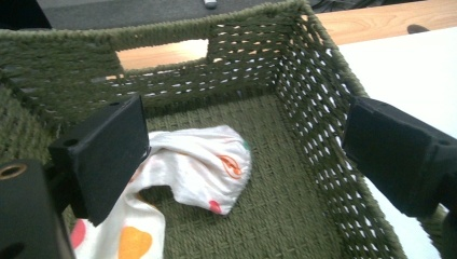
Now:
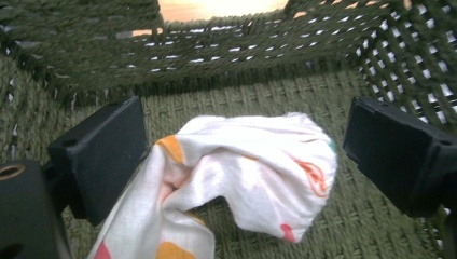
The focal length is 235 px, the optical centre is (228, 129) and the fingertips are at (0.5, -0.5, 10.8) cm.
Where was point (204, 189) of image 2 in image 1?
[151, 177]
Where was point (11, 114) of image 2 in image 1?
[16, 136]
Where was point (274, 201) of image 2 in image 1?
[202, 183]
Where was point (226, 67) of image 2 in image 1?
[173, 98]
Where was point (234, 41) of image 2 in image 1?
[174, 79]
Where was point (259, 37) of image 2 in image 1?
[191, 76]
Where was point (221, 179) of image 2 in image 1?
[165, 172]
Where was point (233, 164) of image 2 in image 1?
[172, 160]
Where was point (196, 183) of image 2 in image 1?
[145, 172]
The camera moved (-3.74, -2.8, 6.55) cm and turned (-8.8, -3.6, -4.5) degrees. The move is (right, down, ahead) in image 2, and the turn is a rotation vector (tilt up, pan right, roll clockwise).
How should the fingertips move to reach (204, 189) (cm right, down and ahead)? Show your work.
Same point in image 1: (151, 177)
Lens distortion: small
Corrected for the turn = (151, 177) rotated by (8.8, 3.6, 4.5) degrees = (166, 134)
Parallax in y = 134 − 189 = -55 px
Pixels from centre = 134 − 129 = 5 px
Depth = (focal length × move down − pixels from centre × move ahead) / parallax = (235 × (-2.8) − 5 × 6.55) / (-55) = (-658 − 32.75) / (-55) = -690.75 / (-55) = 12.6 cm
Right of the camera = (x − centre x) × depth / focal length = (204 − 228) × 12.6 / 235 = -1.3 cm
Down from the camera = (y − centre y) × depth / focal length = (189 − 129) × 12.6 / 235 = 3.2 cm
Offset = (right, down, depth) − fingertips = (-1.3, 3.2, 12.6) − (0.5, -0.5, 10.8) = (-1.8, 3.7, 1.8) cm
Would the fingertips close on that exact spot? no
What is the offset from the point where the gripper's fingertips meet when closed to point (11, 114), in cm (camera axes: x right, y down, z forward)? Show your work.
Same point in image 1: (16, 136)
Lens distortion: small
Corrected for the turn = (16, 136) rotated by (8.8, 3.6, 4.5) degrees = (40, 85)
Parallax in x = 40 − 11 = 29 px
Pixels from centre = 40 − 228 = -188 px
Depth = (focal length × move right − pixels from centre × move ahead) / parallax = (235 × (-3.74) − (-188) × 6.55) / 29 = (-878.9 − (-1231.4)) / 29 = 352.5 / 29 = 12.2 cm
Right of the camera = (x − centre x) × depth / focal length = (11 − 228) × 12.2 / 235 = -11.3 cm
Down from the camera = (y − centre y) × depth / focal length = (114 − 129) × 12.2 / 235 = -0.8 cm
Offset = (right, down, depth) − fingertips = (-11.3, -0.8, 12.2) − (0.5, -0.5, 10.8) = (-11.8, -0.3, 1.4) cm
Would the fingertips close on that exact spot? no
